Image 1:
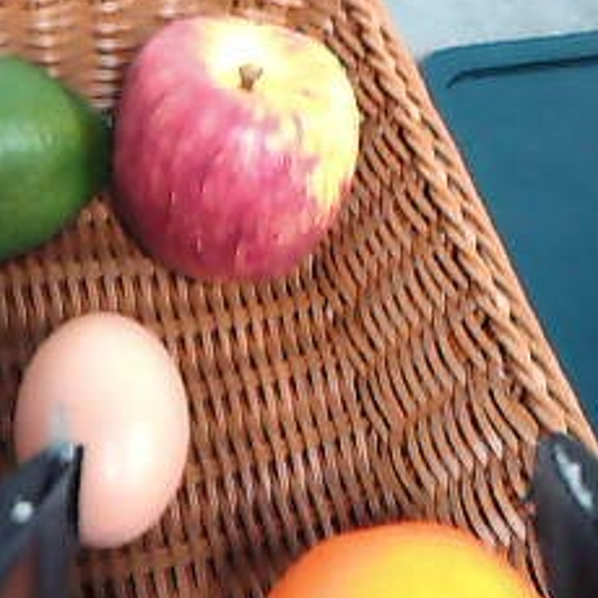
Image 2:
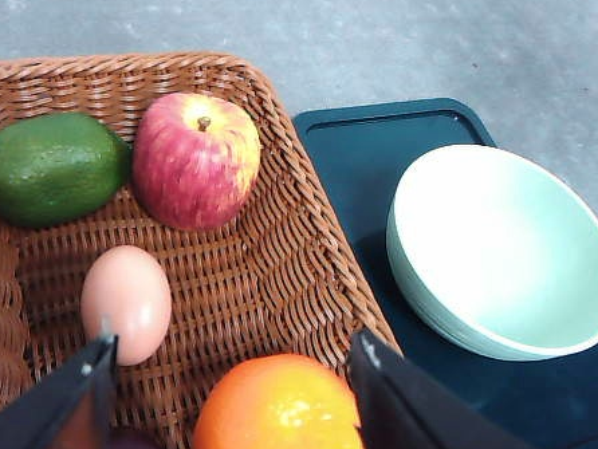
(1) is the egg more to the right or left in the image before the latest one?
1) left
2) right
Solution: 1
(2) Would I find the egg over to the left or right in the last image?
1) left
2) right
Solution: 1
